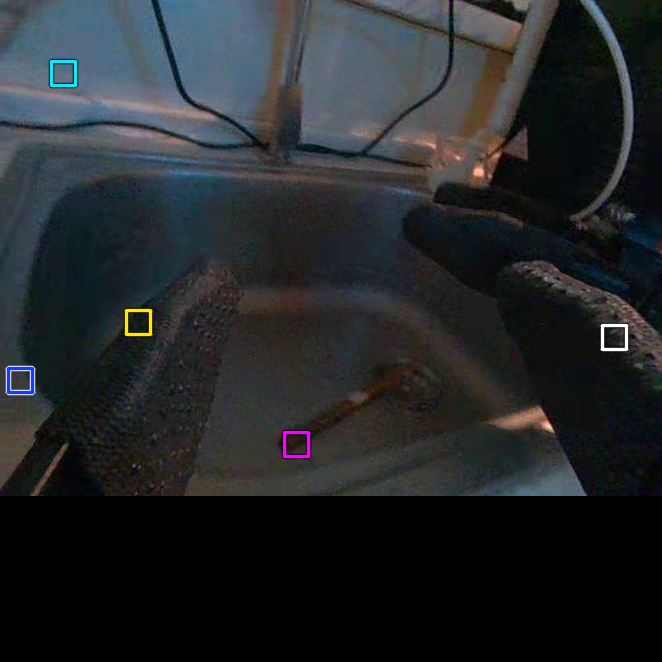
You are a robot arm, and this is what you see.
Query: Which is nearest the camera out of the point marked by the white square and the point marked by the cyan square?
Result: the point marked by the white square
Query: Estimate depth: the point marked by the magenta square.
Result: around 15.4 inches
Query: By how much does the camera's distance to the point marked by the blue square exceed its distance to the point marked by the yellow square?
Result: around 3.6 inches
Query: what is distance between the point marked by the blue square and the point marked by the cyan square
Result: around 14.7 inches
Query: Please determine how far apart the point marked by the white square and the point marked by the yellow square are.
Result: around 3.2 inches
